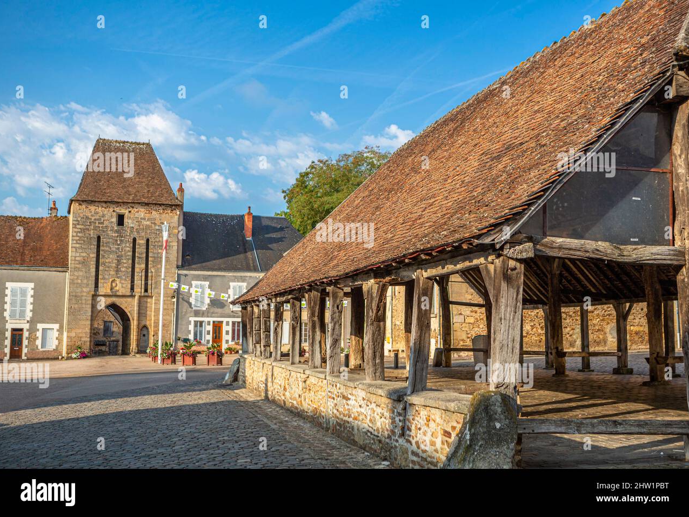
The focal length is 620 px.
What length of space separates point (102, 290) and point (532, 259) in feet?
87.1

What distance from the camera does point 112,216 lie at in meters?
33.7

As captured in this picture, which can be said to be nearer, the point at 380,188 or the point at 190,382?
the point at 380,188

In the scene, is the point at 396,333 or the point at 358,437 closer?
the point at 358,437

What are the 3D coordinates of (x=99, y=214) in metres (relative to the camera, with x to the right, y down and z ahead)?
(-13.33, -2.36, 33.48)

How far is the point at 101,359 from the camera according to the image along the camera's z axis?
31444mm

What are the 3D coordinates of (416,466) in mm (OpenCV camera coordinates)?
(795, 2304, 6812)

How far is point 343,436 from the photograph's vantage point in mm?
9305

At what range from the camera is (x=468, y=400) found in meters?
6.00

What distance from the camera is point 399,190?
11.7 metres

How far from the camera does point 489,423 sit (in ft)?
17.1

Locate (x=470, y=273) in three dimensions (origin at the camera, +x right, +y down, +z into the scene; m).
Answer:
(2.69, 0.33, 13.09)

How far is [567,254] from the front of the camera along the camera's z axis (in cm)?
600

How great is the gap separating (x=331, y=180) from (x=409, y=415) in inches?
1142

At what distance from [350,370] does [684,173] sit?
7.83 m

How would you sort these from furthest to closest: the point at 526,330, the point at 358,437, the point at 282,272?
1. the point at 526,330
2. the point at 282,272
3. the point at 358,437

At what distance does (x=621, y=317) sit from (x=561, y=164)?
9.41m

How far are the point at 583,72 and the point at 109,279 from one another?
30030mm

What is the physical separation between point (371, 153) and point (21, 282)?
67.4ft

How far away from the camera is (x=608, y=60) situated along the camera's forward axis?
7.59 m

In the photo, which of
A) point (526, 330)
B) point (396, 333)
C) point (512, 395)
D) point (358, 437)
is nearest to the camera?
point (512, 395)

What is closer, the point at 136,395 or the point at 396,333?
the point at 136,395

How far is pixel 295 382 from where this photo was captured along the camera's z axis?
488 inches
